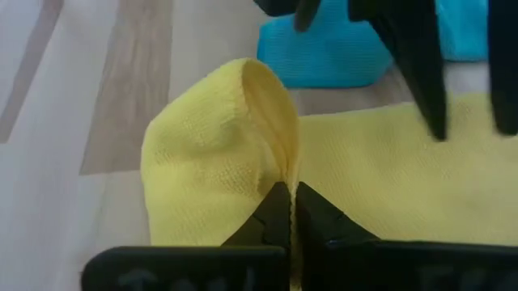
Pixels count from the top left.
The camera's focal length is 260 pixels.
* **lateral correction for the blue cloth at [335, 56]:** right
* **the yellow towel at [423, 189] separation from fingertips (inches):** 3.2
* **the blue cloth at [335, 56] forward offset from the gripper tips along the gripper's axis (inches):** 3.6
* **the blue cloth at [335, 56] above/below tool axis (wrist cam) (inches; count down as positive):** -2.0
